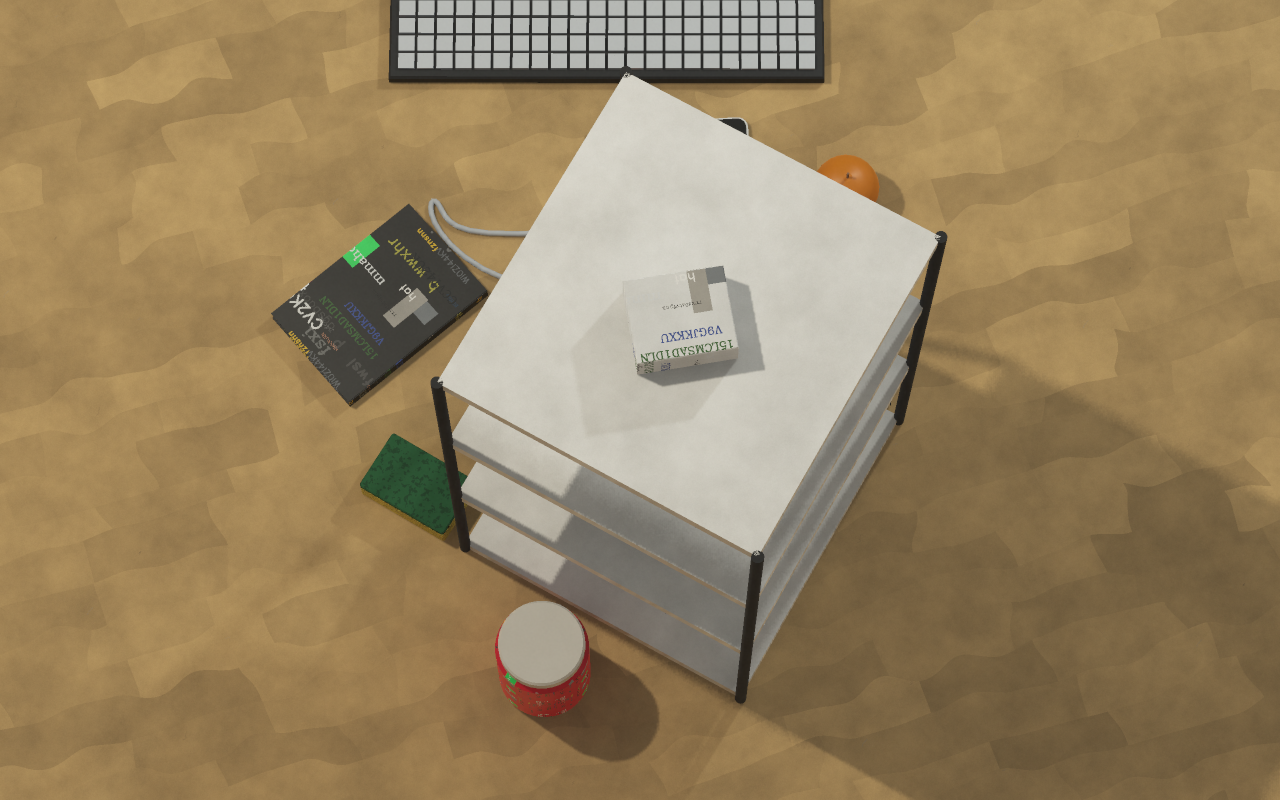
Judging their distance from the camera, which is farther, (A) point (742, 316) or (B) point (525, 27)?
(B) point (525, 27)

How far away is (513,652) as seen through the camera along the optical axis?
3.343 m

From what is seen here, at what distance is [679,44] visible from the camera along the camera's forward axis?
3639mm

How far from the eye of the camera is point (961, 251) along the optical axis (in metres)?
3.592

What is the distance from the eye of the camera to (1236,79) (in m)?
3.646

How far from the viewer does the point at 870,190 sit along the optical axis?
3.557m

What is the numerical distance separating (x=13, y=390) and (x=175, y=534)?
21.8 centimetres

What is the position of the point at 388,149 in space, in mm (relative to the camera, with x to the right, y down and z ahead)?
(-250, -249, 3624)

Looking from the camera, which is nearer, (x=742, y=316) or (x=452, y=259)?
(x=742, y=316)

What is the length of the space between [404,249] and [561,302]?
581mm

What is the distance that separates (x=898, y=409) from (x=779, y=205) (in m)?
0.493

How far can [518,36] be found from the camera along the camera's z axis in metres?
3.641

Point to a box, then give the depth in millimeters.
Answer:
(680, 319), 2989 millimeters

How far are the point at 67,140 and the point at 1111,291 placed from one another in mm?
1043

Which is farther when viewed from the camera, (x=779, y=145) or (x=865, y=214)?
(x=779, y=145)

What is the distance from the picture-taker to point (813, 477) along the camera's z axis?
3.156 meters

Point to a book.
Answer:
[379,304]

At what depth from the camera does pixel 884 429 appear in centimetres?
352.4

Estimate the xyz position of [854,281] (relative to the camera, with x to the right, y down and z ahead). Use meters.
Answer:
(0.178, -0.098, 3.029)
